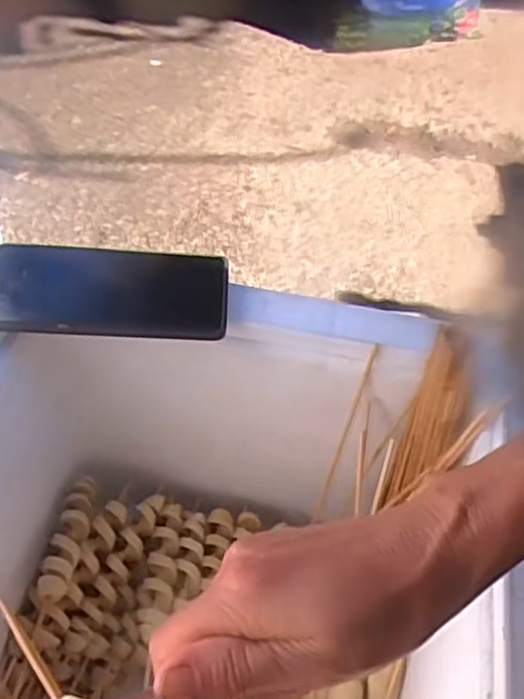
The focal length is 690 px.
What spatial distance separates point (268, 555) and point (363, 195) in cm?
116.1

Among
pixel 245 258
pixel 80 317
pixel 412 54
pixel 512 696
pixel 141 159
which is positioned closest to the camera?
pixel 512 696

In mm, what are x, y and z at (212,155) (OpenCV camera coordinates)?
(-100, -394, 1432)

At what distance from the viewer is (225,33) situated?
171.2cm

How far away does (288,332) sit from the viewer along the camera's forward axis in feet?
1.558

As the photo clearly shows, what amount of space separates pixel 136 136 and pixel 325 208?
1.510 feet

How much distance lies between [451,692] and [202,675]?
216 mm

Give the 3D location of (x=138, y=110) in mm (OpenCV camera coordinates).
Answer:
(-267, -520, 1543)

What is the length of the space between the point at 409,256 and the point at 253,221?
0.302 m

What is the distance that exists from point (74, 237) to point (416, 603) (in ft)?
3.914

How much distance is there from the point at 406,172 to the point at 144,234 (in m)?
0.537

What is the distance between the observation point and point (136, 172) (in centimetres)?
142.4

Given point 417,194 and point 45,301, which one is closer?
point 45,301

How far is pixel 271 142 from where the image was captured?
1.468 m

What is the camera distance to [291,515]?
63.8 centimetres

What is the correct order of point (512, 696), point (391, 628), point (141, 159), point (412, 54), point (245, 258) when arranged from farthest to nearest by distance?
1. point (412, 54)
2. point (141, 159)
3. point (245, 258)
4. point (512, 696)
5. point (391, 628)

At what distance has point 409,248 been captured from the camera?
4.145 ft

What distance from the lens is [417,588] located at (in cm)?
24.9

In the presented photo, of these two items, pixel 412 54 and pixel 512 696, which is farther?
pixel 412 54

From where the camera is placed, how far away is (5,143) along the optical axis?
4.991 feet

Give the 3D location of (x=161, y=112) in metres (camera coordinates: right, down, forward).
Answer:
(-0.217, -0.515, 1.545)

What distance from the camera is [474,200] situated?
1.314 meters
